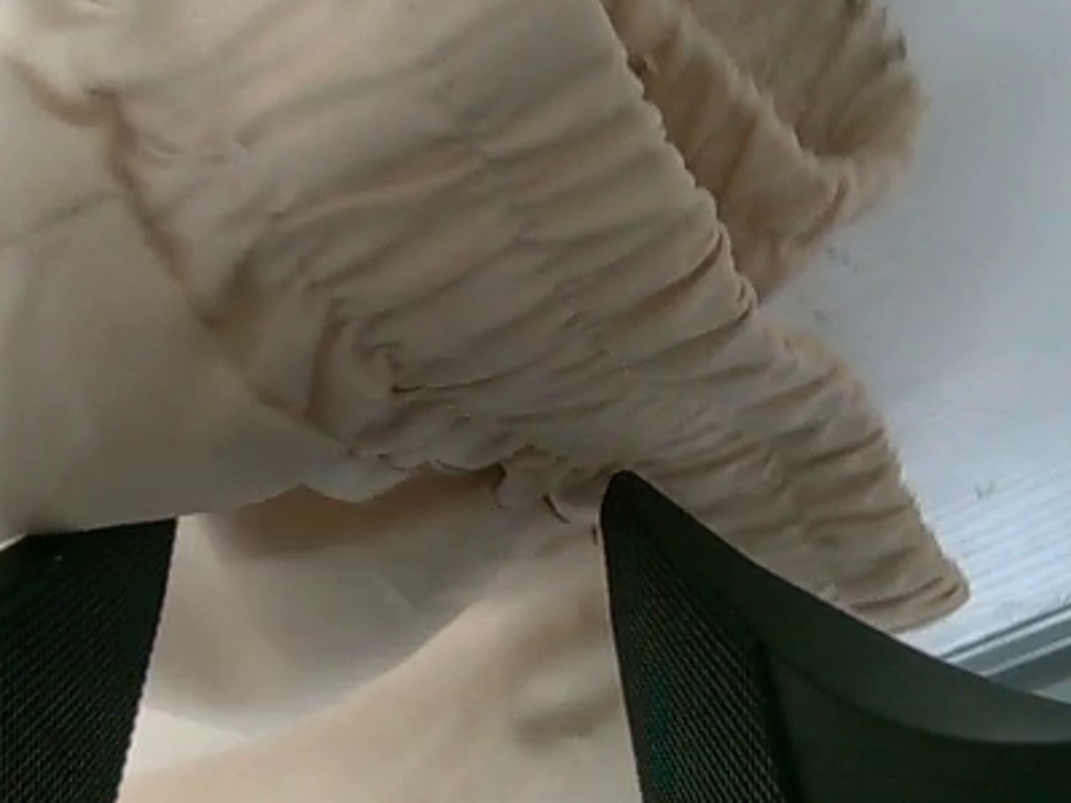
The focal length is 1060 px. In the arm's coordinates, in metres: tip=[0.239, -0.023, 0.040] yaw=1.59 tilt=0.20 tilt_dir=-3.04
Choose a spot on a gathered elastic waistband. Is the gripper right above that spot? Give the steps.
Gathered elastic waistband: at (454, 229)
Going straight down, the gripper lands at: (384, 471)
Offset right in the picture ≈ 0.009 m
Offset up in the picture ≈ 0.059 m
Picture right, in the arm's axes = (cos(yaw), sin(yaw)) = (cos(1.59), sin(1.59)) = (-0.019, 1.000)
Picture up, in the arm's axes = (-sin(yaw), cos(yaw)) = (-1.000, -0.019)
Move = offset right * picture right + offset up * picture up = 0.009 * (-0.019, 1.000) + 0.059 * (-1.000, -0.019) = (-0.059, 0.008) m
New position = tip + move = (0.239, -0.023) + (-0.059, 0.008) = (0.180, -0.015) m
Distance to move = sqrt((-0.059)^2 + 0.008^2) = 0.060 m
Lined up (within 0.02 m)? 0.060 >= 0.02, so no
